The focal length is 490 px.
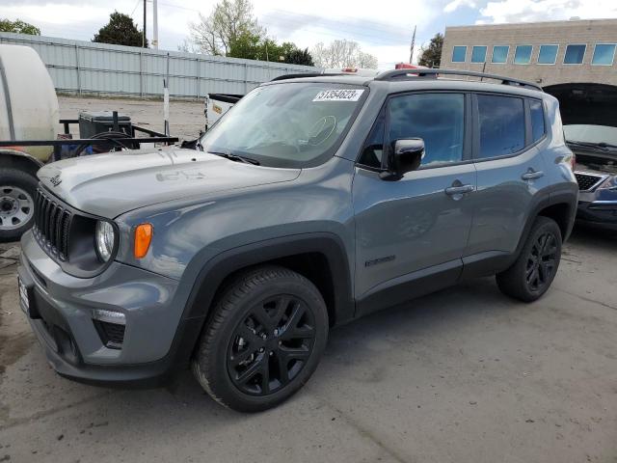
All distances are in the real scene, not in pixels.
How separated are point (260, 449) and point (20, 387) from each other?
4.87ft

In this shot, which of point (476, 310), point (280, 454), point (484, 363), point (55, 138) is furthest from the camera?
point (55, 138)

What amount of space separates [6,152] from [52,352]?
11.3 ft

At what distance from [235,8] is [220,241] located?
57214 millimetres

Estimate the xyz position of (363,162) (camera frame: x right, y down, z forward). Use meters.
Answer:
(0.33, -0.40, 2.85)

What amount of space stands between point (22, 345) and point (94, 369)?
1397 mm

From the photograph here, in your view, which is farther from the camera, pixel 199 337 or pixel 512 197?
pixel 512 197

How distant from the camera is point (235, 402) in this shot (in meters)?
2.52

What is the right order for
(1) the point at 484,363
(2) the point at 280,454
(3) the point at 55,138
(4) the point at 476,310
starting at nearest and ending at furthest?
1. (2) the point at 280,454
2. (1) the point at 484,363
3. (4) the point at 476,310
4. (3) the point at 55,138

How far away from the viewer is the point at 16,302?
3.84 metres

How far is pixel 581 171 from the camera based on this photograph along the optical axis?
21.1 feet

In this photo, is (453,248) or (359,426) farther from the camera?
(453,248)

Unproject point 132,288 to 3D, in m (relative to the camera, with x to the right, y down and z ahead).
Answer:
(-0.76, 0.25, 2.11)

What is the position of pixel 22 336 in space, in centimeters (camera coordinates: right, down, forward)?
(-197, 72, 335)

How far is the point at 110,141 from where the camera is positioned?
5.04 m

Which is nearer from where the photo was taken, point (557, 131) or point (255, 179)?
point (255, 179)

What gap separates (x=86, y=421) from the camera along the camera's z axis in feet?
8.39

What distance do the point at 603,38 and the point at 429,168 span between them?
47616mm

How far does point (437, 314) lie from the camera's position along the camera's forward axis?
4070mm

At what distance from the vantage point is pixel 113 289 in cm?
211

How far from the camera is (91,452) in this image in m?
2.34

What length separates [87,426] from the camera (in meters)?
2.52

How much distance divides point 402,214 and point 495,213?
1.06 metres
